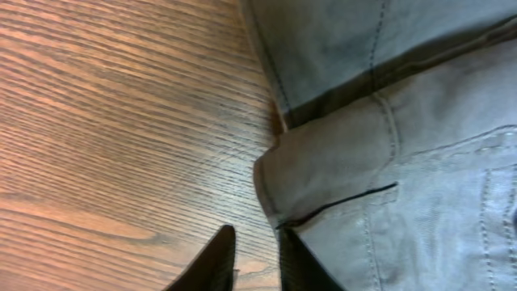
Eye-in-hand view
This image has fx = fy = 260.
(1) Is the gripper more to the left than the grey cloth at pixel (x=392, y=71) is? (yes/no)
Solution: Yes.
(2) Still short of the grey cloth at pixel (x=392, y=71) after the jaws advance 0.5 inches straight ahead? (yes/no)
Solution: Yes.
